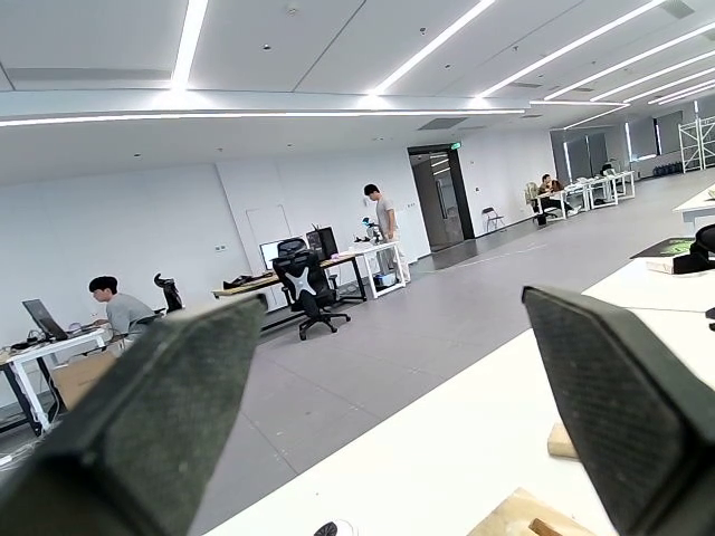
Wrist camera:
The camera depth at the point at (x=19, y=493) is 4.3cm.
The Euclidean distance from the point at (x=552, y=429) to the point at (x=326, y=471) measures 30.0cm.
Ranking the point at (x=606, y=500) and the point at (x=552, y=429) by depth, the farther comes out as the point at (x=552, y=429).
The camera depth at the point at (x=604, y=408) is 6.3cm.
Behind the point at (x=590, y=402), at a greater camera distance, sits the point at (x=326, y=471), by 39.1cm.
Between the point at (x=606, y=500) and the point at (x=590, y=402), the distance is 1.8cm.
